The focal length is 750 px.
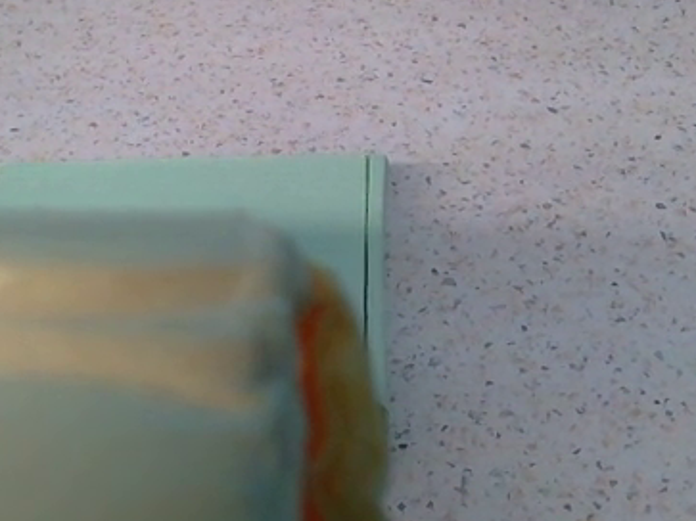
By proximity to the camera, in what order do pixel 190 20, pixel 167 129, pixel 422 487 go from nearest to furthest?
pixel 422 487, pixel 167 129, pixel 190 20

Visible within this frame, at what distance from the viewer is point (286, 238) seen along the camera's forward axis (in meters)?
0.242

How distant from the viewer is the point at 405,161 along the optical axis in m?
0.327

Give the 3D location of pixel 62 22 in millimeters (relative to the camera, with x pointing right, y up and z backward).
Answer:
(-158, 132, -406)

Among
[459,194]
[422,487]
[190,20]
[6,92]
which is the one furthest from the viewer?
[190,20]

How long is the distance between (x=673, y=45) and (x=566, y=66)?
0.052m

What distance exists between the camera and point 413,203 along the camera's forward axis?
1.022 ft

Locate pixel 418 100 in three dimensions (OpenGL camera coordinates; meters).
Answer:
(0.031, 0.073, -0.351)

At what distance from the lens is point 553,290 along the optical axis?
282 mm

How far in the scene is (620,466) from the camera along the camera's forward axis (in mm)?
239

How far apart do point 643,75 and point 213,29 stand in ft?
0.688

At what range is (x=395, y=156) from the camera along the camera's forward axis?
32.9cm

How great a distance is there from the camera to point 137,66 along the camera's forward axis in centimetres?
37.8

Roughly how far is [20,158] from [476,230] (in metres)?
0.209

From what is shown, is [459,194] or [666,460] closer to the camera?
[666,460]

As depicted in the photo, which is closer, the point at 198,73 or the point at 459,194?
the point at 459,194

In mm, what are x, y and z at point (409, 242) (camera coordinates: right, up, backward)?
(23, 7, -298)

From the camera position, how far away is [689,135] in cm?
33.1

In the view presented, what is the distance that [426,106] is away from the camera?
1.145ft

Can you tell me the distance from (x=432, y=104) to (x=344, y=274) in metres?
0.141

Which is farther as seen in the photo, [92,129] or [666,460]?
[92,129]

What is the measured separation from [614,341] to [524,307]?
0.032 metres

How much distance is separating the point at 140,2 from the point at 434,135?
19.3 cm
